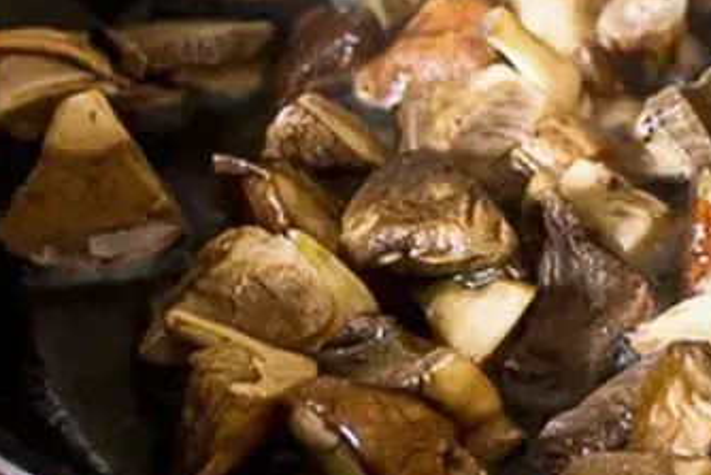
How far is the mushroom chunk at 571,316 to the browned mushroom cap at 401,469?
56 mm
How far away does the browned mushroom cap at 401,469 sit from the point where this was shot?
449 mm
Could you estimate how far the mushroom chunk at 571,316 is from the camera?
493 mm
